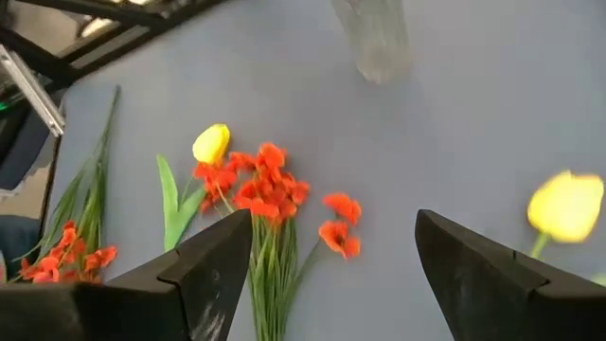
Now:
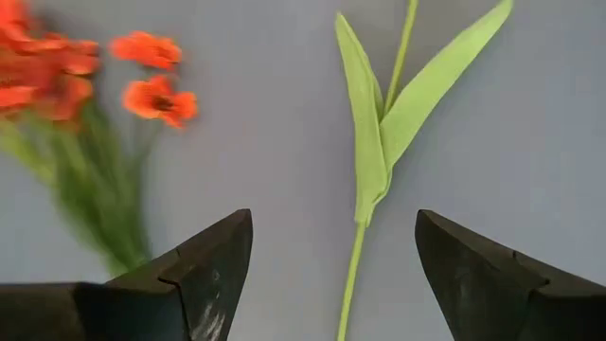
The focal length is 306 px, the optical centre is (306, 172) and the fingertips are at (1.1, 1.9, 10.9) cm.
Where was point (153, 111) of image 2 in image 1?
[334, 244]
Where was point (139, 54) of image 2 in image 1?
[337, 206]
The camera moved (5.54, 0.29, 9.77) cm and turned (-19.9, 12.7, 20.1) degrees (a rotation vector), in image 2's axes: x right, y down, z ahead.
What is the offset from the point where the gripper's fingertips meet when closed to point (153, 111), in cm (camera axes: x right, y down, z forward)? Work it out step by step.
Same point in image 1: (334, 244)
Lens distortion: small
Without the rotation = (334, 244) rotated by (19.9, -12.7, -20.1) degrees = (271, 136)
Shift in x = 271 − 153 = 118 px
Pixels from centre = 271 − 306 = -35 px
Depth = (focal length × move right − pixels from centre × move ahead) ÷ shift = (306 × 5.54 − (-35) × 9.77) ÷ 118 = (1695.24 − (-341.95)) ÷ 118 = 2037.19 ÷ 118 = 17.3 cm
Right of the camera = (x − centre x) × depth ÷ focal length = (153 − 306) × 17.3 ÷ 306 = -8.7 cm
Down from the camera = (y − centre y) × depth ÷ focal length = (111 − 172) × 17.3 ÷ 306 = -3.4 cm
Offset = (right, down, depth) − fingertips = (-8.7, -3.4, 17.3) − (1.1, 1.9, 10.9) = (-9.8, -5.3, 6.4) cm
Between the fingers? no
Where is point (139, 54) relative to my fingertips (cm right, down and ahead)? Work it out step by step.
Same point in image 1: (337, 206)
Lens distortion: small
Without the rotation = (337, 206) rotated by (19.9, -12.7, -20.1) degrees = (261, 99)
Shift in x = 261 − 139 = 122 px
Pixels from centre = 261 − 306 = -45 px
Depth = (focal length × move right − pixels from centre × move ahead) ÷ shift = (306 × 5.54 − (-45) × 9.77) ÷ 122 = (1695.24 − (-439.65)) ÷ 122 = 2134.89 ÷ 122 = 17.5 cm
Right of the camera = (x − centre x) × depth ÷ focal length = (139 − 306) × 17.5 ÷ 306 = -9.6 cm
Down from the camera = (y − centre y) × depth ÷ focal length = (54 − 172) × 17.5 ÷ 306 = -6.7 cm
Offset = (right, down, depth) − fingertips = (-9.6, -6.7, 17.5) − (1.1, 1.9, 10.9) = (-10.7, -8.6, 6.6) cm
Between the fingers? no
